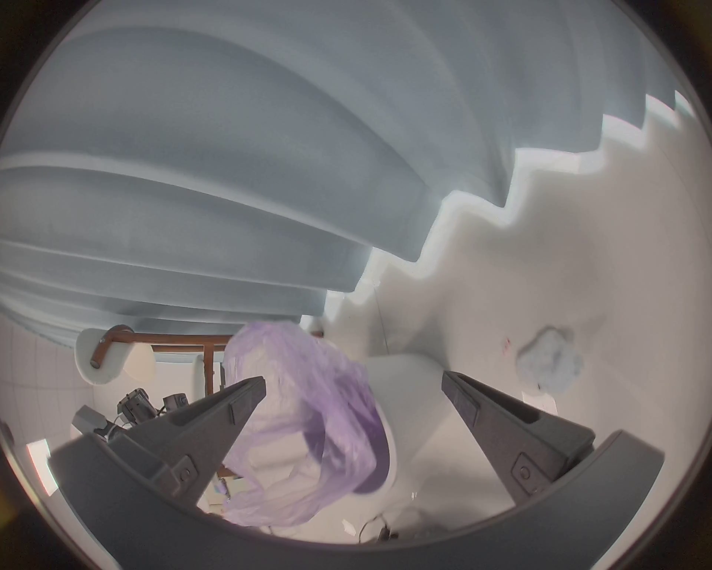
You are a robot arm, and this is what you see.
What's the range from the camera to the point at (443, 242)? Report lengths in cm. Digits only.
40.6

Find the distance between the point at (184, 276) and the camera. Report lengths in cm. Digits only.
37.1

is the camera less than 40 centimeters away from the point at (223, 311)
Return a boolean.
false

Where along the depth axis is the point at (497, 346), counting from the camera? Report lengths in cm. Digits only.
29.0

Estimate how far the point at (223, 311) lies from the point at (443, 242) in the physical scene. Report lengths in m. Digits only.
0.671

